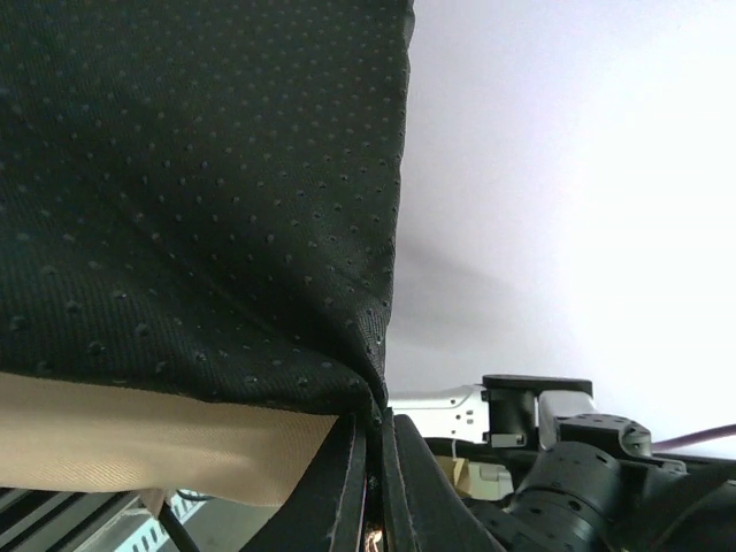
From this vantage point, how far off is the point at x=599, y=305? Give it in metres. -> 0.673 m
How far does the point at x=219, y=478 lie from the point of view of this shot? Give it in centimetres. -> 14.5 cm
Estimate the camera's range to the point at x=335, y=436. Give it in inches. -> 3.2 in
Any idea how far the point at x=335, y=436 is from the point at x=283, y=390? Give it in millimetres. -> 27 mm
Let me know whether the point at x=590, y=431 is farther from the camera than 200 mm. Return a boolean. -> True
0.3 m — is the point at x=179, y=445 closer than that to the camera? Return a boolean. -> True
